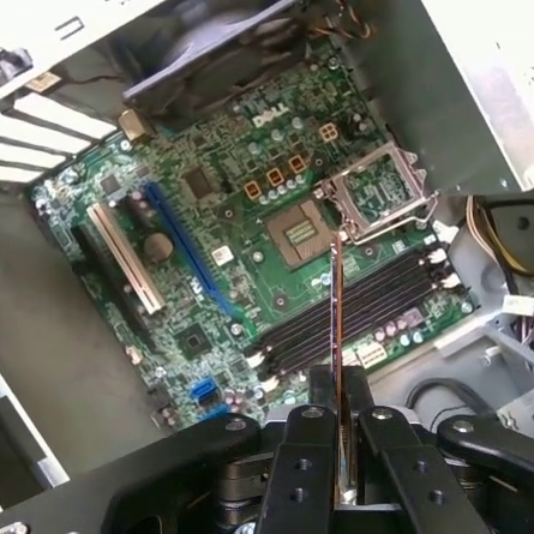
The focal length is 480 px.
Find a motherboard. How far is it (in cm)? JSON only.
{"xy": [195, 231], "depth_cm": 34.8}
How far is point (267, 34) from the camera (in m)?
0.22
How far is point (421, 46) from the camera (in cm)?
22.3
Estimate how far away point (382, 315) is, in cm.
35.1
